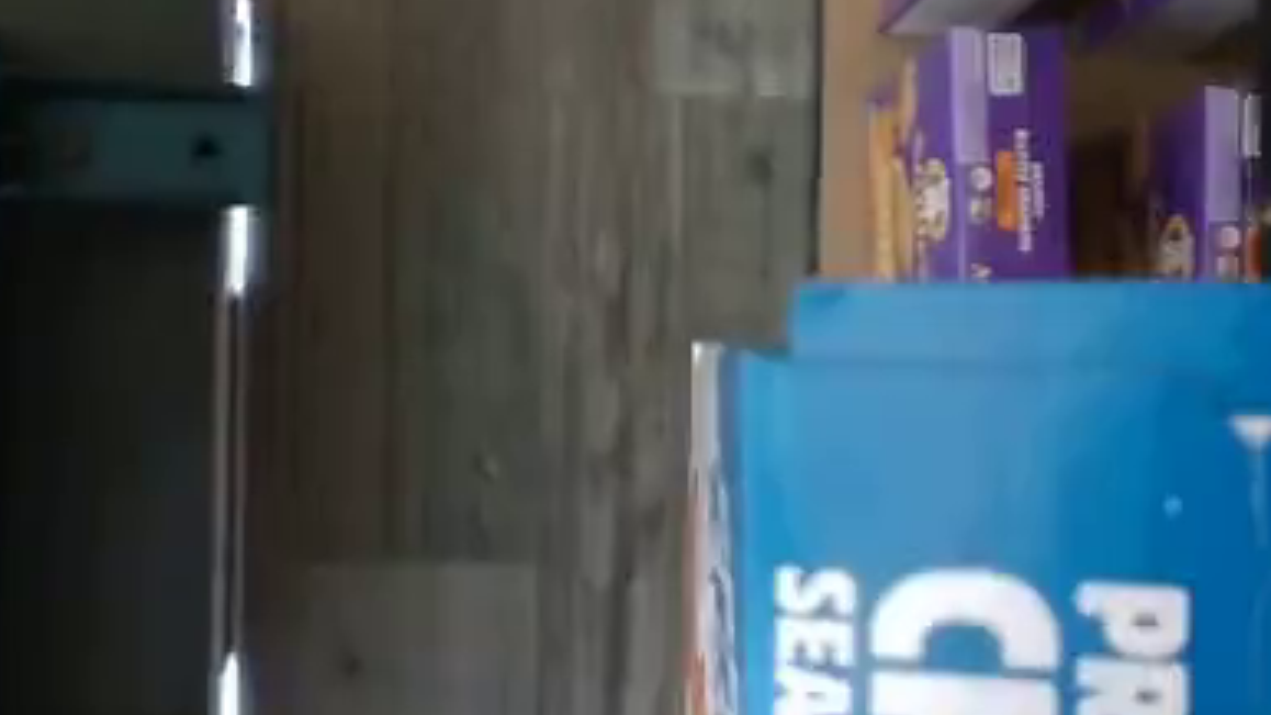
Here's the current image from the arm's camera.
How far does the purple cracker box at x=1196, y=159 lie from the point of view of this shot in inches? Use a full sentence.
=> The purple cracker box at x=1196, y=159 sits 32.4 inches from the camera.
